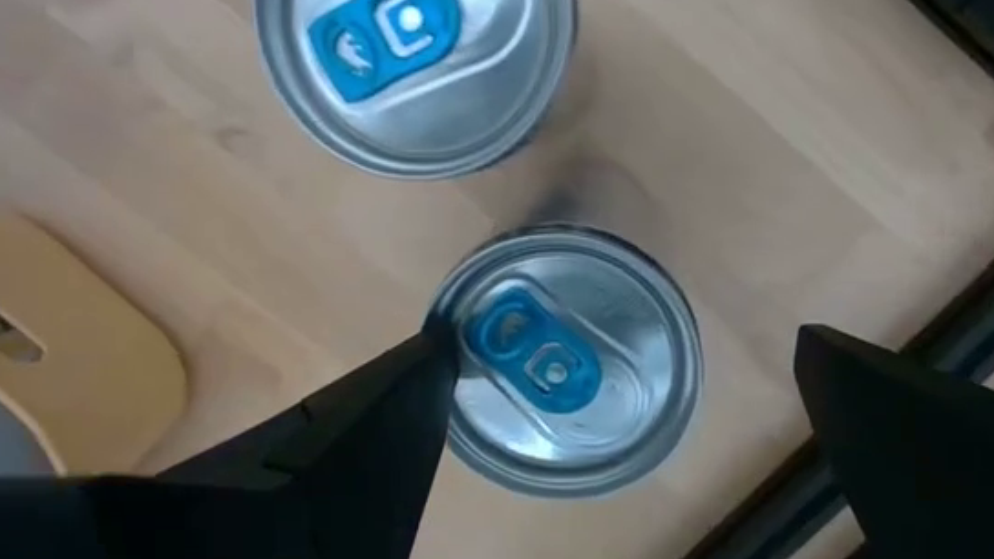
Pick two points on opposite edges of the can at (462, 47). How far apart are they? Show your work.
Real size ≈ 4.9 cm
Opposite edges: (262, 47), (572, 47)
Apparent size = 572 - 262 = 310 px
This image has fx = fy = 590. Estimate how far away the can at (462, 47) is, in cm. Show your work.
Distance from the camera = focal length * real size / apparent size = 590 * 4.9 / 310 = 9.3 cm
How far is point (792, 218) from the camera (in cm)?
22.6
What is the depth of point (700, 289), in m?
0.235
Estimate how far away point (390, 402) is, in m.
0.077
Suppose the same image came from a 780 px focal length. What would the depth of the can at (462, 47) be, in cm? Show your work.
Distance from the camera = focal length * real size / apparent size = 780 * 4.9 / 310 = 12.3 cm
